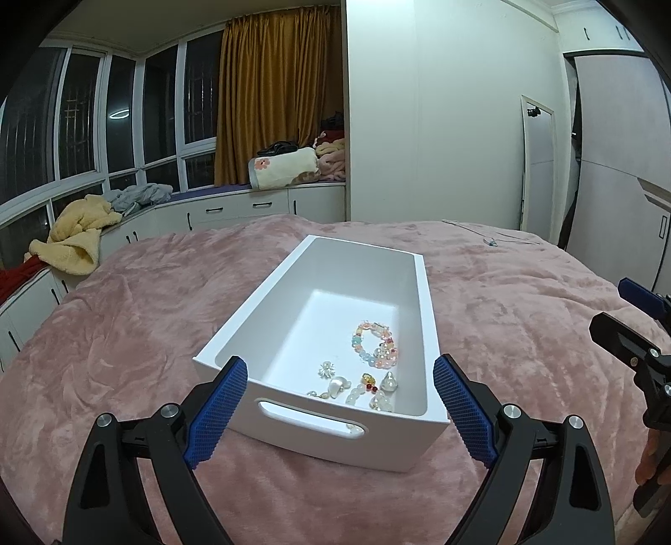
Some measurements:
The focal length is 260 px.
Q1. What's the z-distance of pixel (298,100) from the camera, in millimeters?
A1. 1615 millimeters

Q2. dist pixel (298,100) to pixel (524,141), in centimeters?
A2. 169.7 centimeters

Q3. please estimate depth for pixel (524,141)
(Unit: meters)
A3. 1.172 meters

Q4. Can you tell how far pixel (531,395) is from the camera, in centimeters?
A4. 25.6 centimeters

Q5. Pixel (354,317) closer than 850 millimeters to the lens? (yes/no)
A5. yes

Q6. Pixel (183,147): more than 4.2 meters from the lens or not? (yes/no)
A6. no

